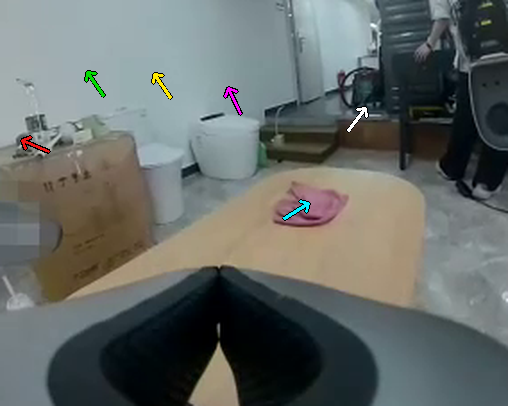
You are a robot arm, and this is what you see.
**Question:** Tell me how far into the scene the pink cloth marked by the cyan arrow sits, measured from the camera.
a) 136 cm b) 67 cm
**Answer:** b) 67 cm

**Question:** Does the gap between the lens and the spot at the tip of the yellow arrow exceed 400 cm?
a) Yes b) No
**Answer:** b) No

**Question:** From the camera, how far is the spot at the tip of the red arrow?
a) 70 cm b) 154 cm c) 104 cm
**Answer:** c) 104 cm

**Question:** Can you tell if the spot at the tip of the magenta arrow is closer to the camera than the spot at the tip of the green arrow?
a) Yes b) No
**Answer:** b) No

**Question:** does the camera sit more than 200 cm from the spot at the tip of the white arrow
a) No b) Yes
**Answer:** b) Yes

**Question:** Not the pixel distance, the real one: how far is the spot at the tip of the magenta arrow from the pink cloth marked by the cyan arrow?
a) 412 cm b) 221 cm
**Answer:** b) 221 cm

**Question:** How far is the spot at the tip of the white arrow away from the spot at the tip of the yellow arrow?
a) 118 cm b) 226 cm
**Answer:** b) 226 cm

